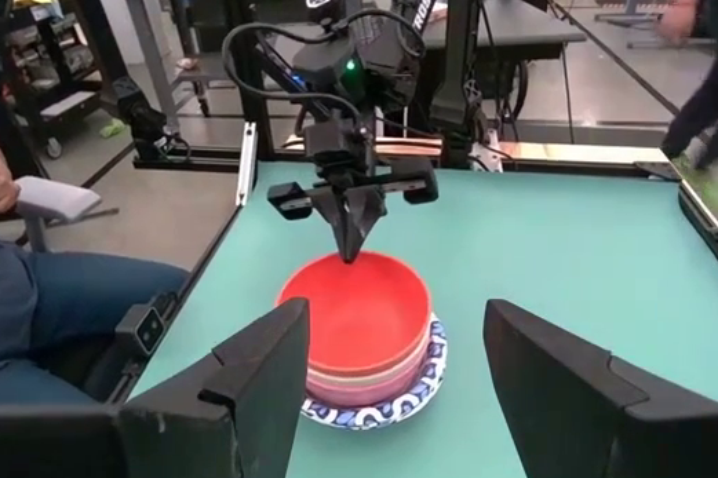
Q: What side-to-side motion aligns the claw with the pink bowl at <346, 397> in cm? Number only. Count right as positive.
A: -2.0
Q: Is the blue-patterned bowl at <383, 413> at a distance of less than 50 cm from the tips of the gripper fingers? Yes or no?
A: yes
Q: Could you estimate how far the pink bowl at <346, 397> is from the camera in cm? Number only.
A: 40.6
Q: What is the depth gap between the gripper fingertips and the red bowl at <368, 296>, along the approach direction only in cm? Number only.
A: 32.4
